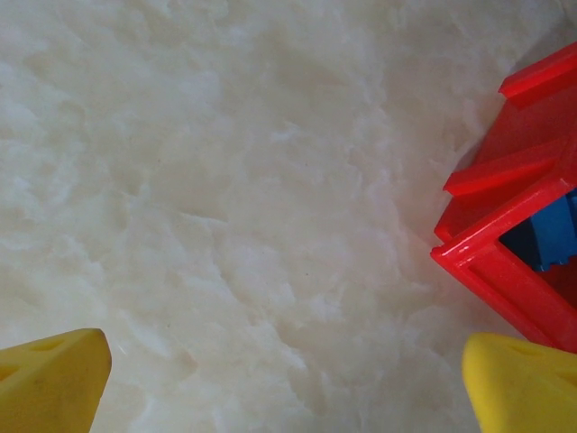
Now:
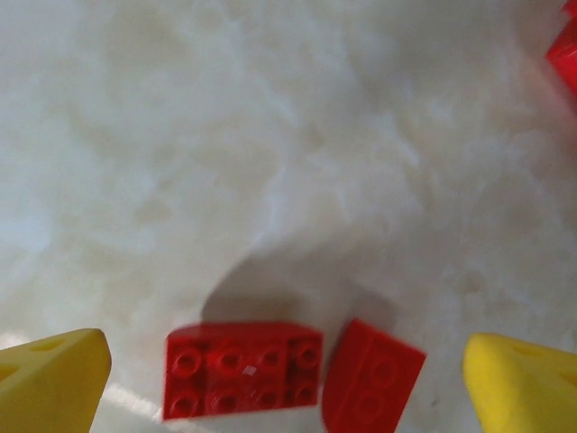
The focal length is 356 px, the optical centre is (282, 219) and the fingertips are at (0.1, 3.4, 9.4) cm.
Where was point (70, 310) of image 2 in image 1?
out of view
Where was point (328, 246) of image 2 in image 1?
out of view
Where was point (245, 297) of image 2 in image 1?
out of view
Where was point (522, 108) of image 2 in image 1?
[415, 285]
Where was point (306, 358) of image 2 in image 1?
out of view
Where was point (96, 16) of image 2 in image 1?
out of view
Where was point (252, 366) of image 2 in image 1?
out of view
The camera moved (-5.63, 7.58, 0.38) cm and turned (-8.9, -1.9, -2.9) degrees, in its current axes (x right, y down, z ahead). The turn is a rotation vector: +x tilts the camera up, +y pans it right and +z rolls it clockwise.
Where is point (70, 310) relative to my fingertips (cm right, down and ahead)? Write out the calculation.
Match in image 1: out of view, so can't triangulate
Depth by eye ≈ 13.7 cm
Right of the camera ≈ -8.3 cm
Down from the camera ≈ 3.6 cm
Offset = (right, down, depth) − fingertips = (-8.3, 3.6, 13.7) − (0.1, 3.4, 9.4) = (-8.4, 0.2, 4.3) cm
Between the fingers? no
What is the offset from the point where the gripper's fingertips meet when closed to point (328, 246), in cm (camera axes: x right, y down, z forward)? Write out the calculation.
Match in image 1: out of view, so can't triangulate
Depth by eye ≈ 17.0 cm
Right of the camera = (x − centre x) × depth ÷ focal length = (328 − 282) × 17.0 ÷ 356 = 2.2 cm
Down from the camera = (y − centre y) × depth ÷ focal length = (246 − 219) × 17.0 ÷ 356 = 1.3 cm
Offset = (right, down, depth) − fingertips = (2.2, 1.3, 17.0) − (0.1, 3.4, 9.4) = (2.1, -2.1, 7.6) cm
Between the fingers? no
